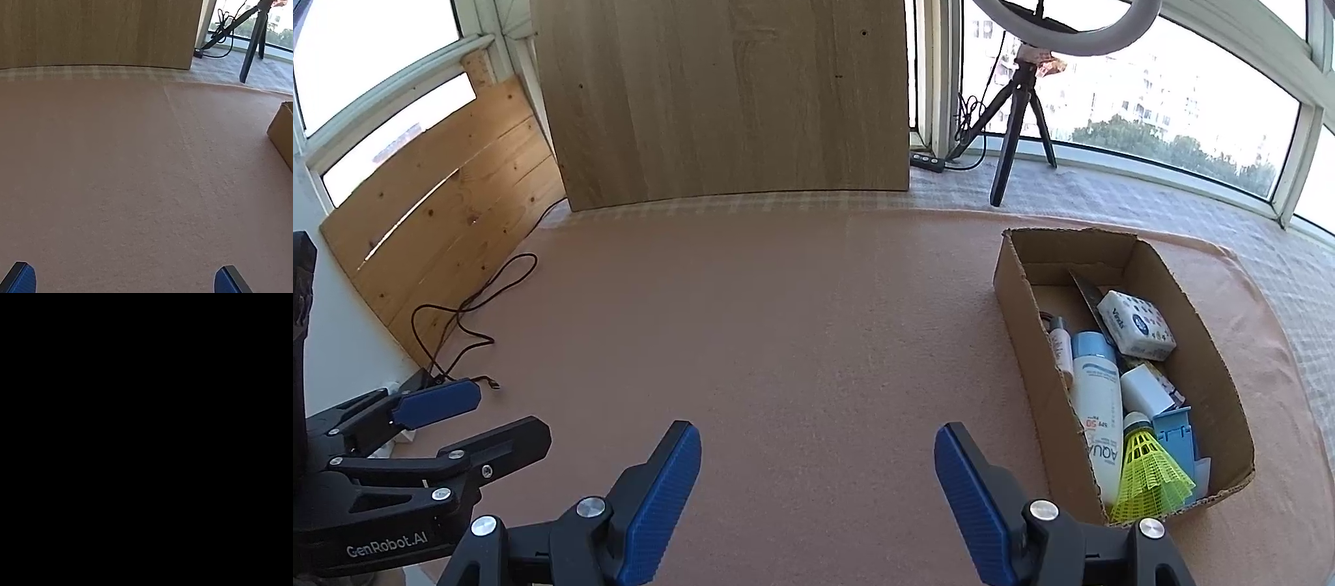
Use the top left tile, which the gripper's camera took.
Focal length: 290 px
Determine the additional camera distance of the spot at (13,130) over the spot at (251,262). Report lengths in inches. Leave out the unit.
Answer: 3.0
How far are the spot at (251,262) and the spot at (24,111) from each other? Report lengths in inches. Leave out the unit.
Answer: 13.8
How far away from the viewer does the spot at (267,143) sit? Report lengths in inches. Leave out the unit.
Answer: 16.6
